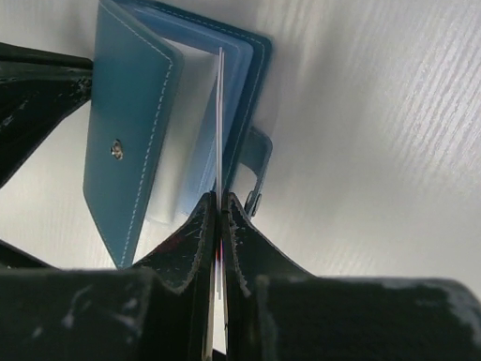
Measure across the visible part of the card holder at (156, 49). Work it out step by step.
Real size ≈ 8.8 cm
Edge pixels: (89, 126), (269, 141)
Size in pixels = sqrt((269 - 89)^2 + (141 - 126)^2) = 181 px
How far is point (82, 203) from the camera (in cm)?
23.6
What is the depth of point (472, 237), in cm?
16.0
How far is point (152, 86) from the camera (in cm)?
12.7
